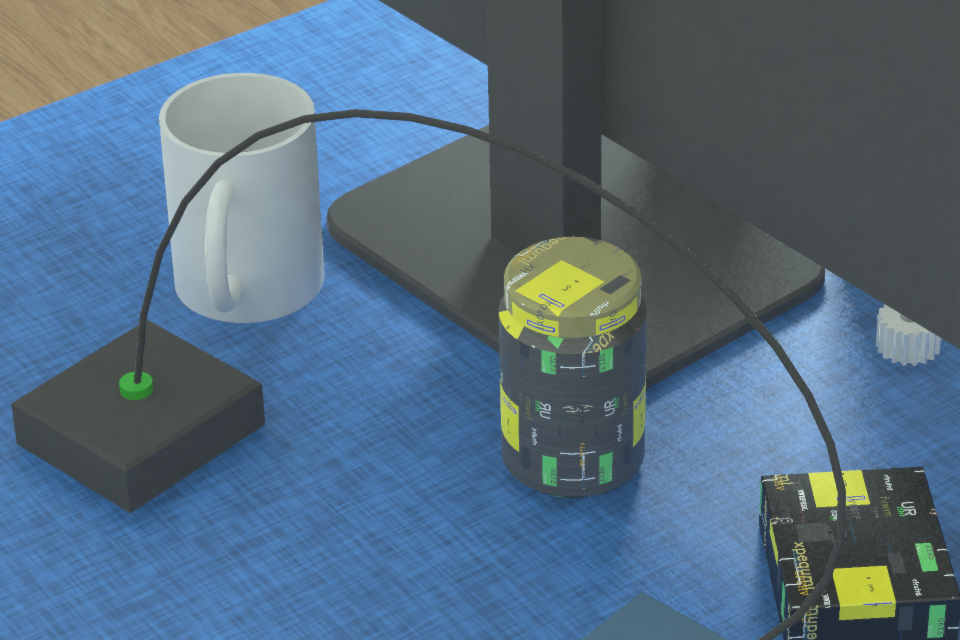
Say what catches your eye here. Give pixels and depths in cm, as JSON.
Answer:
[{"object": "monitor", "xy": [716, 116], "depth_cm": 145.3}, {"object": "mug", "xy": [248, 203], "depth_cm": 151.4}]

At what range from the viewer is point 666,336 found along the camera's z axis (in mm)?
1523

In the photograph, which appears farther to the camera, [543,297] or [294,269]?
[294,269]

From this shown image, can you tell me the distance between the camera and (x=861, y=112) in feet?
4.499

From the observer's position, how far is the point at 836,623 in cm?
133.9

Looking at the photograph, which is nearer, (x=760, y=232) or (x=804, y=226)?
(x=804, y=226)

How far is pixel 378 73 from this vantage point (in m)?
1.742

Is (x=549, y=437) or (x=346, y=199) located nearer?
(x=549, y=437)

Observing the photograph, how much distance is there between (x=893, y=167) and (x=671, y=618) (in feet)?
0.740

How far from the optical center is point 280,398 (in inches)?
59.28

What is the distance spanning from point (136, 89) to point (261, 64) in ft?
0.235

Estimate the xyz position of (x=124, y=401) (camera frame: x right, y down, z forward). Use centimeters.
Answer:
(-16.5, 3.8, 146.0)

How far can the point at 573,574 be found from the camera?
139.8cm

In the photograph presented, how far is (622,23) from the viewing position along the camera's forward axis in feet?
4.857

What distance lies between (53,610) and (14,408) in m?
0.120

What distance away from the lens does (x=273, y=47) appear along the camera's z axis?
69.53 inches

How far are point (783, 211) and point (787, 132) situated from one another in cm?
4.3

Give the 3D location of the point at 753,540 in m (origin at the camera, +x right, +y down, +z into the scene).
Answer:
(0.123, 0.099, 1.415)
